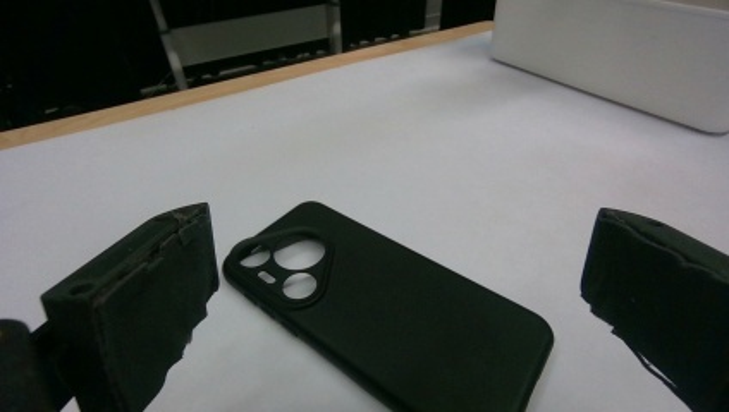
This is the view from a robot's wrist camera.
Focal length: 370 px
### How far is point (270, 175) from me, looking through this camera?
[1] 61 centimetres
[2] 42 centimetres
[3] 29 centimetres
3

### Determine the distance from point (674, 107) to point (471, 74).
[1] 31 centimetres
[2] 48 centimetres
[3] 20 centimetres
3

### In this photo, does point (674, 107) lie less than 10 centimetres from the point the shot was taken from?
[1] No
[2] Yes
1

### Depth check: is point (659, 30) in front of point (368, 220) from the camera's point of view?
[1] No
[2] Yes
1

